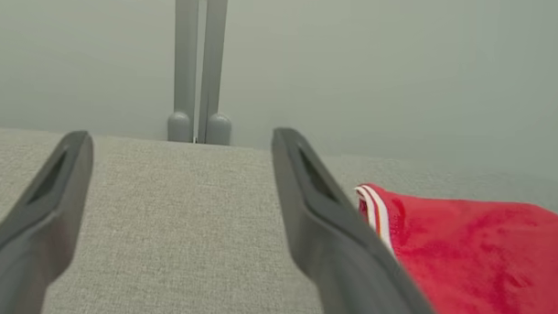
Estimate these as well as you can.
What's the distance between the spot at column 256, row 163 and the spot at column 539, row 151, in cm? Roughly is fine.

Estimated: 56 cm.

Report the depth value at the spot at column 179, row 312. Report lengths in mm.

Looks like 275 mm.

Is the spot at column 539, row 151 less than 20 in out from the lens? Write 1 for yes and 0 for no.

0

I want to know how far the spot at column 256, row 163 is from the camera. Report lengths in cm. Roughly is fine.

Approximately 45 cm.

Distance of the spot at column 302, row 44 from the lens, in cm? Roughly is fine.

About 70 cm from the camera.

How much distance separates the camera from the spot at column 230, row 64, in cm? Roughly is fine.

Depth: 72 cm.

